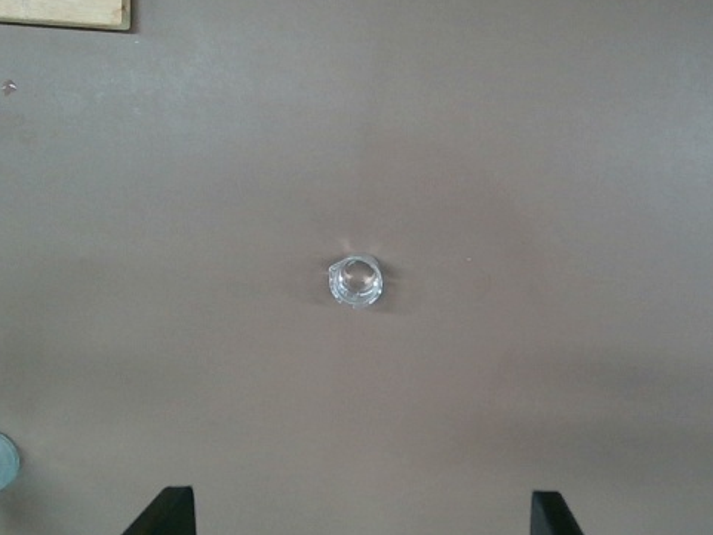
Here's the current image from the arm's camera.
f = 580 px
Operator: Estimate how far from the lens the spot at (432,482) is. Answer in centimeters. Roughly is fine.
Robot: 62
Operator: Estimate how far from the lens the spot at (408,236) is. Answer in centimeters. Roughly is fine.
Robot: 58
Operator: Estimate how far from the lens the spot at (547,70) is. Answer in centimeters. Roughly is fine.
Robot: 55
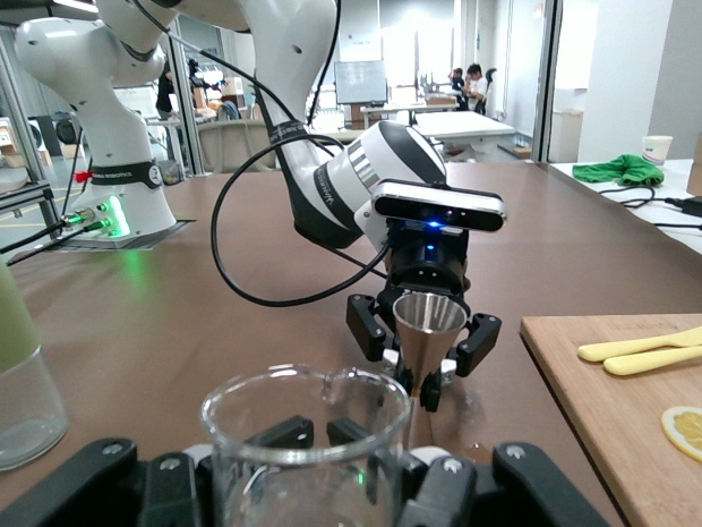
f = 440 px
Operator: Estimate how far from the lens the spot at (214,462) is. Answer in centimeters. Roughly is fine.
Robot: 11
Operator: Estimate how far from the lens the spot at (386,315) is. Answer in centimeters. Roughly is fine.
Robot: 34
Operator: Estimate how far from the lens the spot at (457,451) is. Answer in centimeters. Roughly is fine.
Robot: 34
